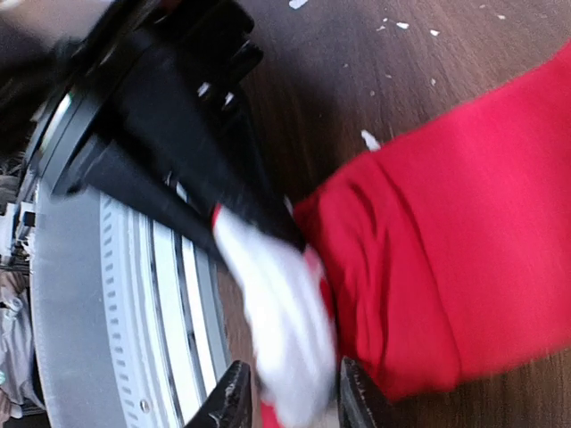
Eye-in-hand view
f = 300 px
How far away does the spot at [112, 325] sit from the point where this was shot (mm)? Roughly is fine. 204 mm
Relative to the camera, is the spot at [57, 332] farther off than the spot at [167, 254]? Yes
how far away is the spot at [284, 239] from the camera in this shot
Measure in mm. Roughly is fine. 93 mm
